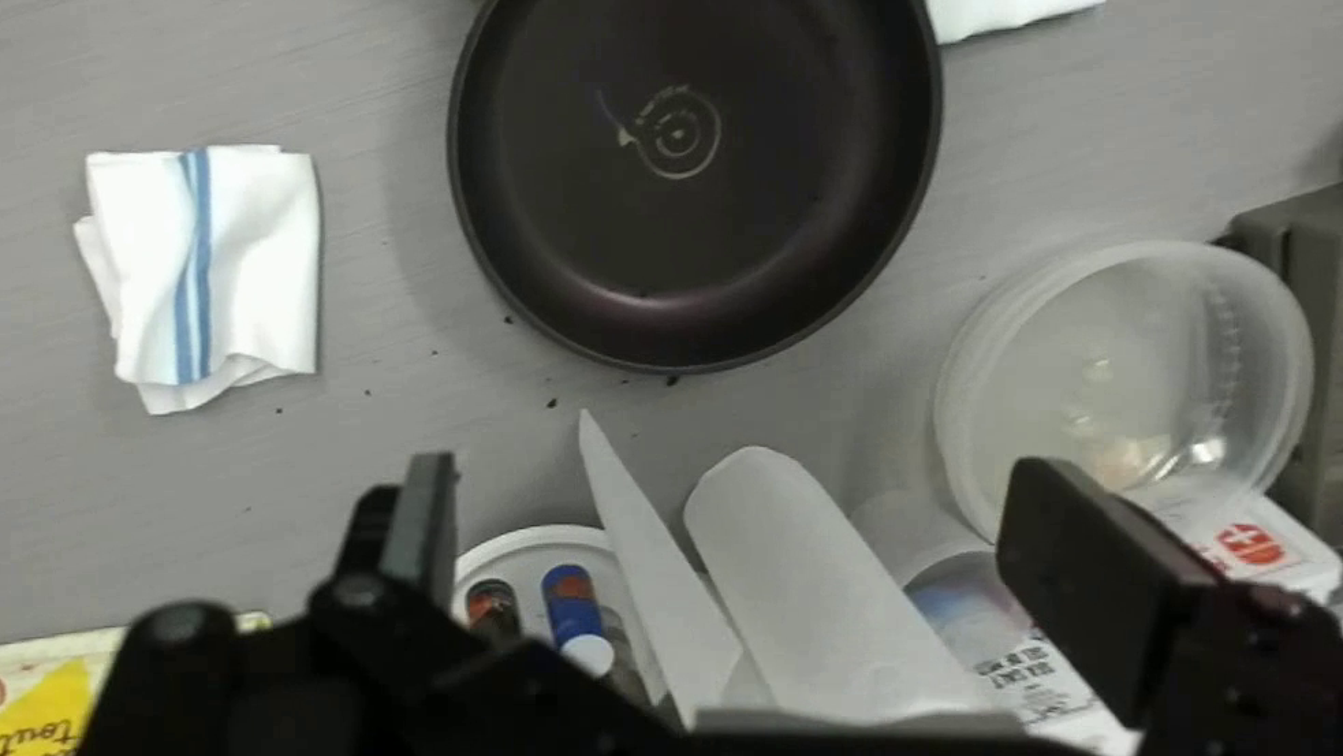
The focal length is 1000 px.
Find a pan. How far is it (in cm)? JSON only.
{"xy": [694, 130], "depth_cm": 65.6}
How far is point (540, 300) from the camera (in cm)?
65.1
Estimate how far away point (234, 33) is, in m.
0.61
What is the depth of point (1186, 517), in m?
0.65
